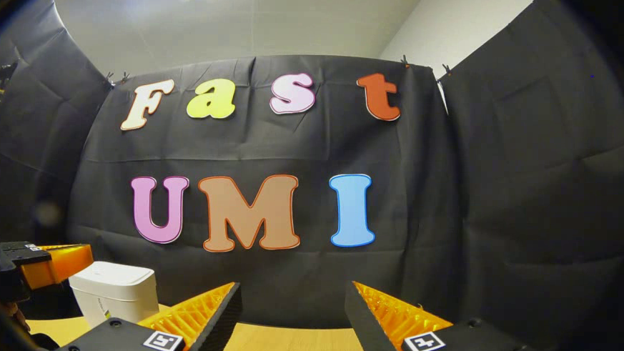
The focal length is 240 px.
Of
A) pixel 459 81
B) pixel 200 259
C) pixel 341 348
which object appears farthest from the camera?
pixel 459 81

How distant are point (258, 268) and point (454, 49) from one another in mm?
1630

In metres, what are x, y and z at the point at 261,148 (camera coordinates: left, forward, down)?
(0.185, 0.855, -0.118)

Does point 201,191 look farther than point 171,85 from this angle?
No

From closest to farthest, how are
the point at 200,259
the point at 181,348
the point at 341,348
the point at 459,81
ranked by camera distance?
the point at 181,348, the point at 341,348, the point at 200,259, the point at 459,81

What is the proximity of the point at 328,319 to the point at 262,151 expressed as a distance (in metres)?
0.732

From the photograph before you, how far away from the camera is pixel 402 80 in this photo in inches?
41.18

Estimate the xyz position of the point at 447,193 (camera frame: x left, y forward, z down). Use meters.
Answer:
(-0.536, 0.821, 0.063)

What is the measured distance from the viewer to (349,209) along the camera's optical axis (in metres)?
0.790

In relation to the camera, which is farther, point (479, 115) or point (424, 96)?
point (424, 96)

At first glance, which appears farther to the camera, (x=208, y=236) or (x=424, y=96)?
(x=424, y=96)

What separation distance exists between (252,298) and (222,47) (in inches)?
95.12

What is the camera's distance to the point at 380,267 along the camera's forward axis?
726mm

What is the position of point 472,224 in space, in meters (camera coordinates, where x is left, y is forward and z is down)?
(-0.635, 0.746, 0.193)

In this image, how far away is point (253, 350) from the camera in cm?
47.4

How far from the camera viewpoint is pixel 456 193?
82.6cm

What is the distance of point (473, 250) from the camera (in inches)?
27.78

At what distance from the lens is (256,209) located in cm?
77.4

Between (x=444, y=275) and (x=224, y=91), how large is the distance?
127.1 centimetres

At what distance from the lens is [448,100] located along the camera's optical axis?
38.31 inches

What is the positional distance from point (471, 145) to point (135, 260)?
1.487 m

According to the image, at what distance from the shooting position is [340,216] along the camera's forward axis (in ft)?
2.565

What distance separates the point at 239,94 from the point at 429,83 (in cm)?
93.8
